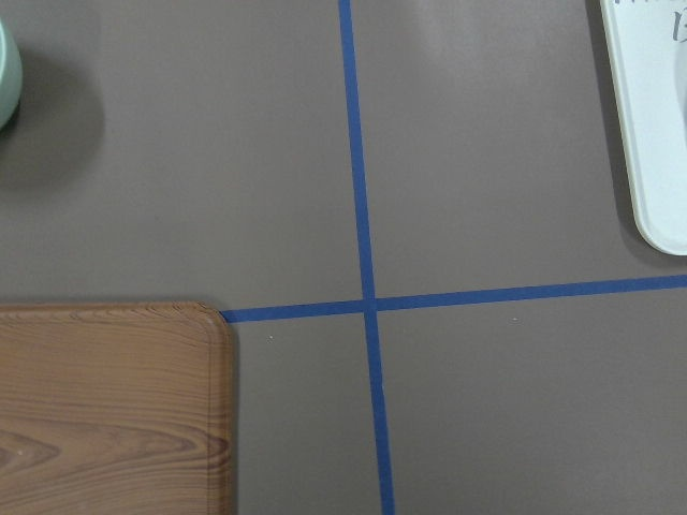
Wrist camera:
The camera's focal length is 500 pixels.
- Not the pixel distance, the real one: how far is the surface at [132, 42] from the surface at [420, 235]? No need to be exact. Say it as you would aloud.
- Twenty-nine centimetres
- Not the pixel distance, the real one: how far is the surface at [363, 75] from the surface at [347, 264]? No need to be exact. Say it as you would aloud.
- Sixteen centimetres
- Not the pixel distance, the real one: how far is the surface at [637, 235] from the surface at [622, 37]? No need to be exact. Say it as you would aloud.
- Seventeen centimetres
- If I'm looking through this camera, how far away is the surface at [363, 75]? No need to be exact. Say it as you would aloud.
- Forty-two centimetres
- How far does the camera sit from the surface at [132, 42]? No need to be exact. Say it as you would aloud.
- Forty-two centimetres
